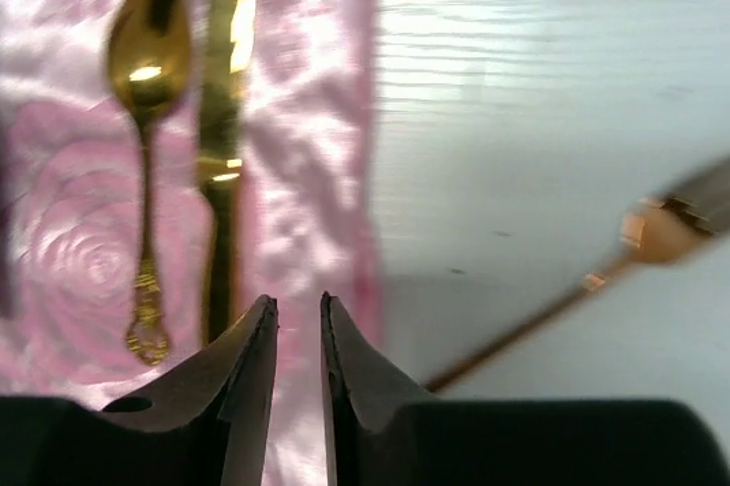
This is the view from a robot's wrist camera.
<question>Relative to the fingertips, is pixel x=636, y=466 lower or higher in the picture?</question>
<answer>In the picture, pixel x=636, y=466 appears lower than the fingertips.</answer>
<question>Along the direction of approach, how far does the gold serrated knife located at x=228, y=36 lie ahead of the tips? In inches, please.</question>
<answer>I'd say 3.9in.</answer>
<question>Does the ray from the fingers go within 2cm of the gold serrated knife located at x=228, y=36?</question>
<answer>nope</answer>
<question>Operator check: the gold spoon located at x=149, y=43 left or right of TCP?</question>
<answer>Going by the photo, left.</answer>
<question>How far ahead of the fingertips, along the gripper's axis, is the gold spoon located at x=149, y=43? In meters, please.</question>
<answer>About 0.106m, forward only.</answer>
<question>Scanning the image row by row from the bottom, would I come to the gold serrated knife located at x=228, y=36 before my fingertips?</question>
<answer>Nope.</answer>
